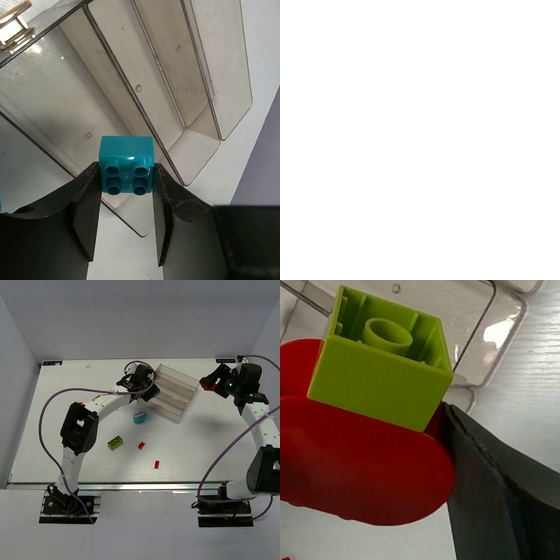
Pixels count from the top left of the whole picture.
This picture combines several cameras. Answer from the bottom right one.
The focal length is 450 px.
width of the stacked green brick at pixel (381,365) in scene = 3.1cm
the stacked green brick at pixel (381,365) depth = 10.5cm
